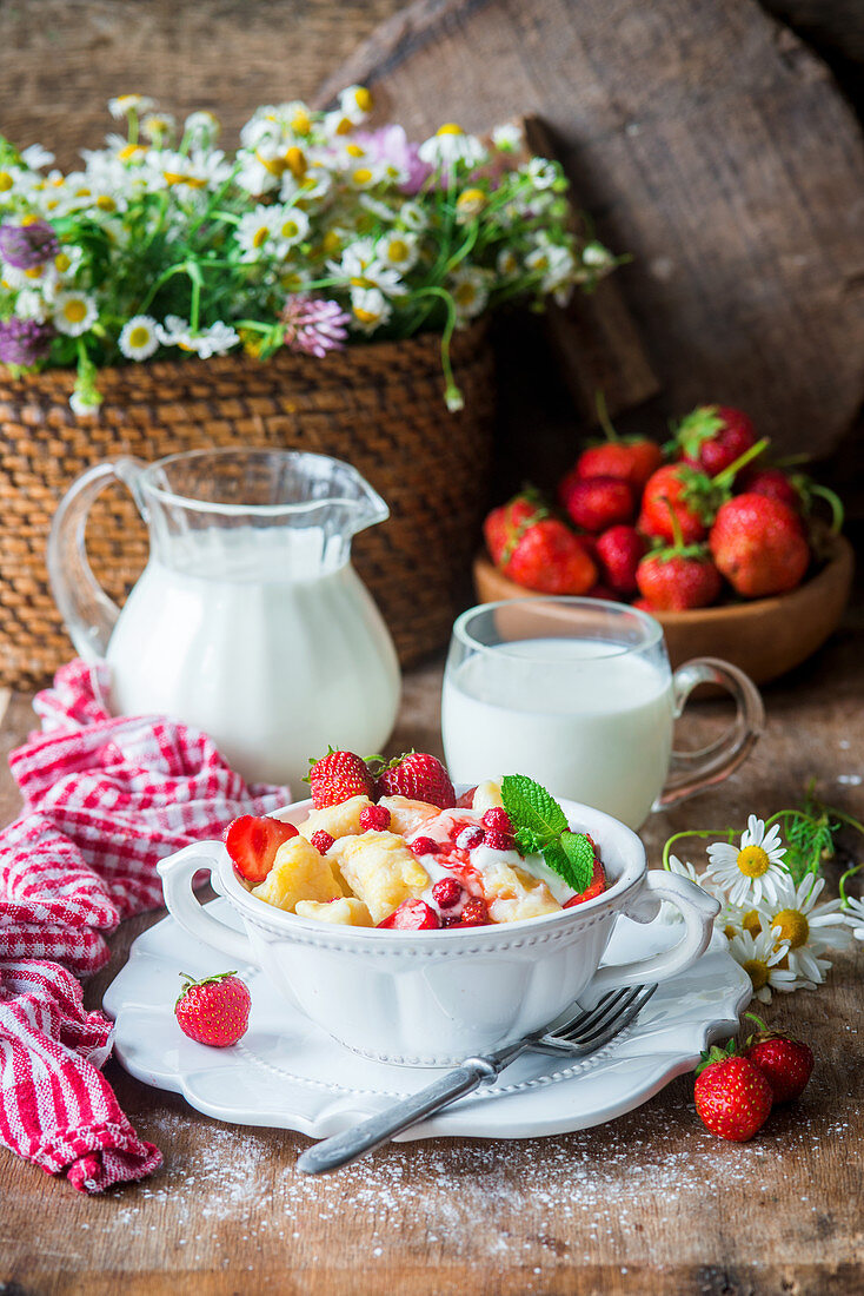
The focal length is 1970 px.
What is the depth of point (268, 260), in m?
0.996
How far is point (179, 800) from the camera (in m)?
0.894
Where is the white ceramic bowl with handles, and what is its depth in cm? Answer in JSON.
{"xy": [446, 964], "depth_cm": 68.3}
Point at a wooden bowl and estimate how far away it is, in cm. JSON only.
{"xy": [736, 623], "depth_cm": 104.3}
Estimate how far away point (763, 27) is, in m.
1.199
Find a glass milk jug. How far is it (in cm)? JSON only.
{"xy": [240, 606], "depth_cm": 92.1}
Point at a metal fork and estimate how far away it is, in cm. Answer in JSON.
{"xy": [484, 1071], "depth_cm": 69.3}
